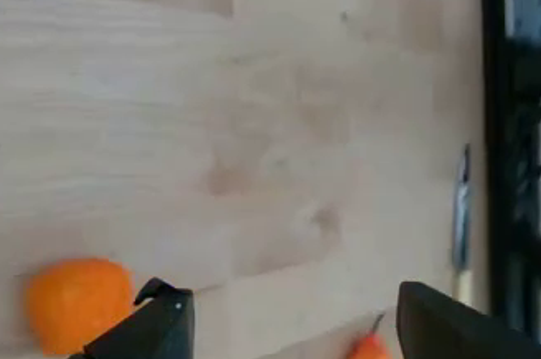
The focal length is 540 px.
How would the gripper need to translate, in its own coordinates, for its tips to touch the small round orange toy fruit at (79, 303)? (in centimetres) Tell me briefly.
Answer: Approximately 7.3cm to the left, 4.8cm down and 8.1cm forward.
